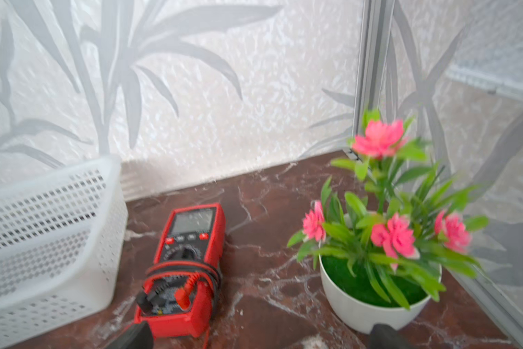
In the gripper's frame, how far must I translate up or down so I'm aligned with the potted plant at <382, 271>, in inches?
1.1 inches down
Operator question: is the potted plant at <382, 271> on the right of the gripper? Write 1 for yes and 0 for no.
1
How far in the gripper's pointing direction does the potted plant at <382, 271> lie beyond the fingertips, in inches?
~2.6 inches
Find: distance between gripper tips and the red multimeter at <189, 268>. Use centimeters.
~18.2 centimeters
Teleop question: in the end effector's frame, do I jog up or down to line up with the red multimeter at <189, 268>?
down
